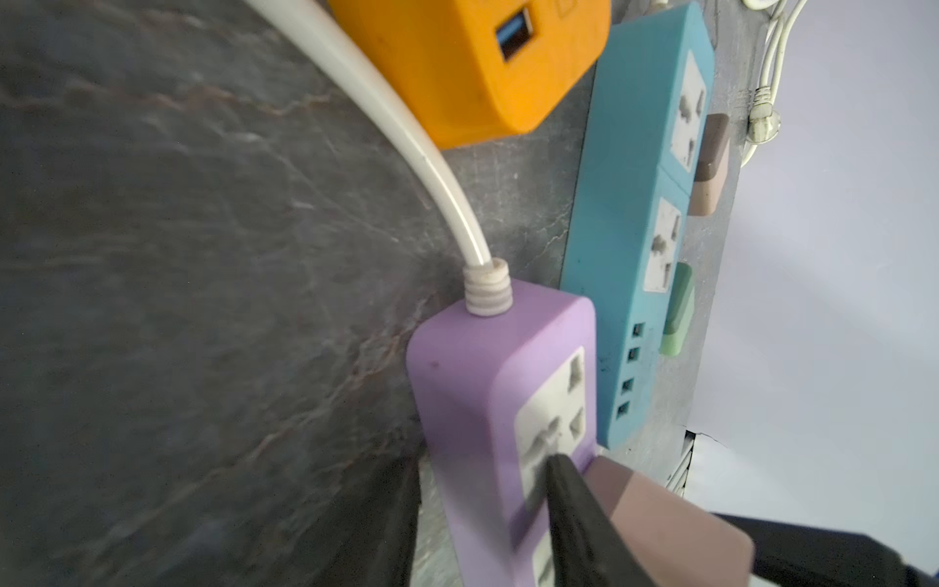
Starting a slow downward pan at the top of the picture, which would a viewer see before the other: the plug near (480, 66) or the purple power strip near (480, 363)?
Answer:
the plug
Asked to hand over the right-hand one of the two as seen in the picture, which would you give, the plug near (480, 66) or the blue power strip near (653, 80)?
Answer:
the blue power strip
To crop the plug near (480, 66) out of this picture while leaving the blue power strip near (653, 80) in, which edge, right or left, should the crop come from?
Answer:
left
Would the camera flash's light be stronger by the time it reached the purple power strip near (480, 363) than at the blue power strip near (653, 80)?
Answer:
yes
